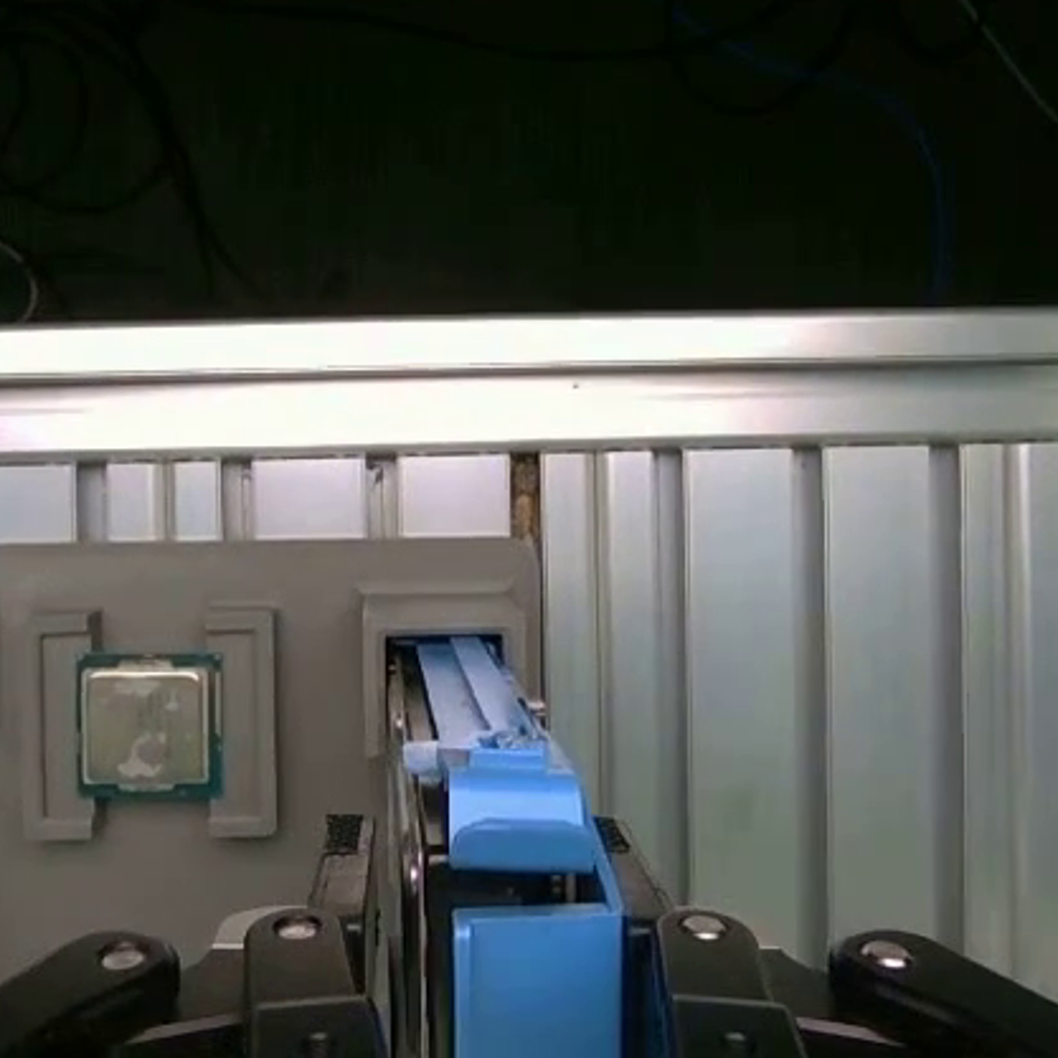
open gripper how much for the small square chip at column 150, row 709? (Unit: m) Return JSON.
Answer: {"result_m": 0.035}
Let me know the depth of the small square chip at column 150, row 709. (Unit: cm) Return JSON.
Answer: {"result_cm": 25.3}
